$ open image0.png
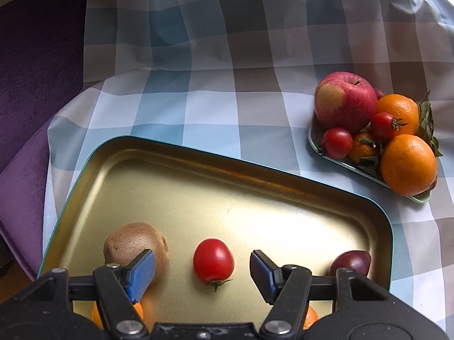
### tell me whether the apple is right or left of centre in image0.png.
Right.

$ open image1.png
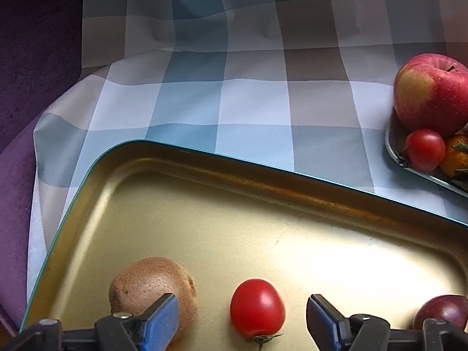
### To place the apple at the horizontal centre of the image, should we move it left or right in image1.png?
Left.

